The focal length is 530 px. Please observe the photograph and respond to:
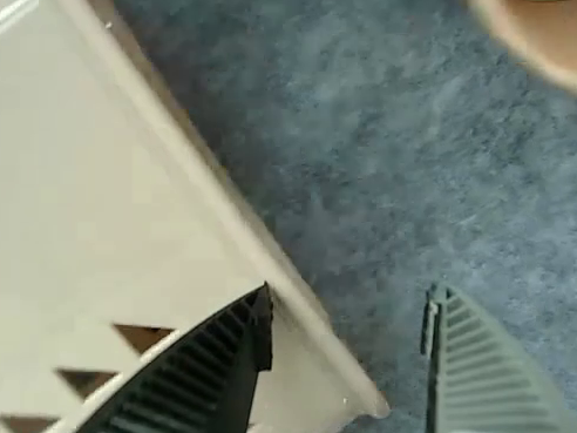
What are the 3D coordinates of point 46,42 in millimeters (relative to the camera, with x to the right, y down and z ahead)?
(-54, -39, 121)

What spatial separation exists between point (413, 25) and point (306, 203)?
60 millimetres

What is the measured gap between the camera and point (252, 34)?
0.483 ft

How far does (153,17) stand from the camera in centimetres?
14.7

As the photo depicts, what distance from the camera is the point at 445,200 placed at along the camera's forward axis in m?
0.163

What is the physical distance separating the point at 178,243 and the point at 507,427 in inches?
3.45

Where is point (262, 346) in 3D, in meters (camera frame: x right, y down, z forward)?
(-0.006, 0.029, 0.120)

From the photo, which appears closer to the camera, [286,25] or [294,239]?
[286,25]

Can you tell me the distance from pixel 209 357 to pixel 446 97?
3.84 inches

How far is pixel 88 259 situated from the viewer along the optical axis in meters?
0.137

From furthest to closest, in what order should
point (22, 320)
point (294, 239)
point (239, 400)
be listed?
point (294, 239)
point (22, 320)
point (239, 400)

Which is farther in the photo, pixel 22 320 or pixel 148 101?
pixel 22 320

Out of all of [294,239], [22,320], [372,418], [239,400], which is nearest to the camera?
[239,400]

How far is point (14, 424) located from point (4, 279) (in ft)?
0.127

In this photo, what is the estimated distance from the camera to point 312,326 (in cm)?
13.8

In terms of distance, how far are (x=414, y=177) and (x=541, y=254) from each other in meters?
0.049

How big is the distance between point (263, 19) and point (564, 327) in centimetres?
14.1

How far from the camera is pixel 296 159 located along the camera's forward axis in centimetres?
16.1

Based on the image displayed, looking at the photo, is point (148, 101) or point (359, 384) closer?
point (148, 101)

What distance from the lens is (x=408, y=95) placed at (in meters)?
0.151

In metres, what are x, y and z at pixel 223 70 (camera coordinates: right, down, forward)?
(-0.018, -0.041, 0.152)

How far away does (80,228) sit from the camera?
134mm

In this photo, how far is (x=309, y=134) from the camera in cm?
15.8
